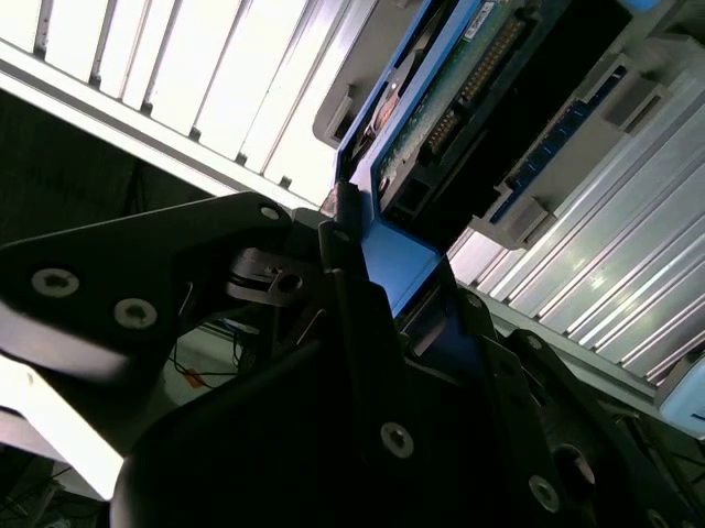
Of the spot at x=134, y=168 and the spot at x=170, y=43, the one with the larger depth is the spot at x=134, y=168.
Out of the spot at x=72, y=201 and the spot at x=701, y=112, closest to the camera is the spot at x=701, y=112.
Of the spot at x=130, y=296 and the spot at x=698, y=307, the lower depth value goes to the spot at x=130, y=296.
Measured in 3D, the distance from the spot at x=698, y=307 to the spot at x=134, y=168 is 123.5 cm.
The estimated distance from the spot at x=72, y=201 to the spot at x=701, y=112 is 144.1 cm.
